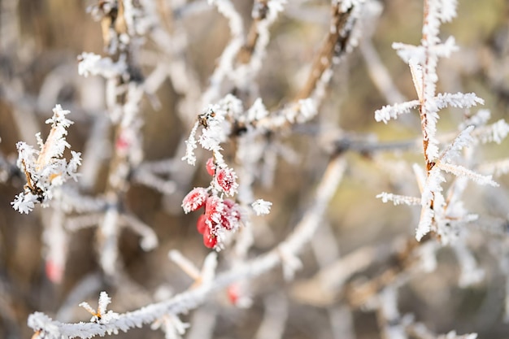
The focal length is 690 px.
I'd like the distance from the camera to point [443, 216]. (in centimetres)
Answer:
Looks like 24 centimetres.
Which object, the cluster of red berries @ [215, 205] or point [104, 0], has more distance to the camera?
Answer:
Point [104, 0] is further away.
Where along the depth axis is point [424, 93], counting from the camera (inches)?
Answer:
The depth is 8 inches.
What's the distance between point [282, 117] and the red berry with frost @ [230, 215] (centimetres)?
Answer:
The distance is about 7 centimetres.
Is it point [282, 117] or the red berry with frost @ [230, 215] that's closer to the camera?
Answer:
The red berry with frost @ [230, 215] is nearer.
